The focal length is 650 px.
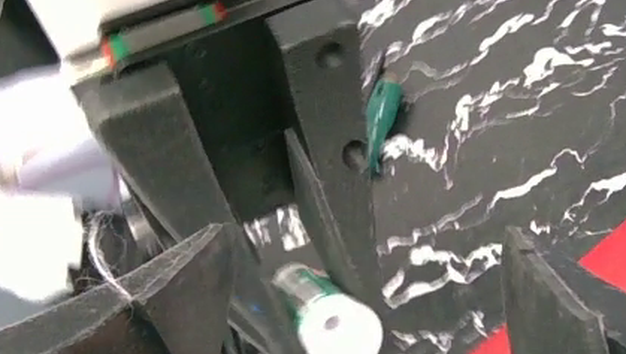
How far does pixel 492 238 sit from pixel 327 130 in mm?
356

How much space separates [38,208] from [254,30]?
16.07 inches

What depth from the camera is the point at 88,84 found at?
0.162 metres

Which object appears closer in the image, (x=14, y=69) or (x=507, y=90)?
(x=14, y=69)

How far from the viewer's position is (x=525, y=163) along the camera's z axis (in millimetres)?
511

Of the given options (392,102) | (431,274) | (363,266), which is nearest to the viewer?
(363,266)

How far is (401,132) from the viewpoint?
1.924 feet

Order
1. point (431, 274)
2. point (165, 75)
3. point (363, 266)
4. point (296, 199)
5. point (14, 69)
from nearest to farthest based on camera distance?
point (165, 75) → point (363, 266) → point (296, 199) → point (14, 69) → point (431, 274)

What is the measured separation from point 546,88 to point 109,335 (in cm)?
49.8

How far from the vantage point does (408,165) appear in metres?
0.570

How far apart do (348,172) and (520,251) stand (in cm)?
7.4

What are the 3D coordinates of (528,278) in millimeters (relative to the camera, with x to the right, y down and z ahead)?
(40, 19, 116)

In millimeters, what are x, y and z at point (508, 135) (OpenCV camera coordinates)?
(165, -35, 528)

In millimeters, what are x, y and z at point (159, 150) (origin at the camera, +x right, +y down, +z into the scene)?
(-37, -7, 165)

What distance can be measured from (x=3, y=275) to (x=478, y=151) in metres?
0.376

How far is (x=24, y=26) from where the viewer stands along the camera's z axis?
9.41 inches

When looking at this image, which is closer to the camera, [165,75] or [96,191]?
[165,75]

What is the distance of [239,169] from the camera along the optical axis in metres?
0.211

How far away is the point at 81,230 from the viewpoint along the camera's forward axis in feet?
1.769

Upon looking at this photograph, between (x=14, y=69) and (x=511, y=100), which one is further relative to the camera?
(x=511, y=100)

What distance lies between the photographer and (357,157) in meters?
0.191

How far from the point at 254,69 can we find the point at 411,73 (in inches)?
17.49

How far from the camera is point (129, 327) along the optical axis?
0.310 feet
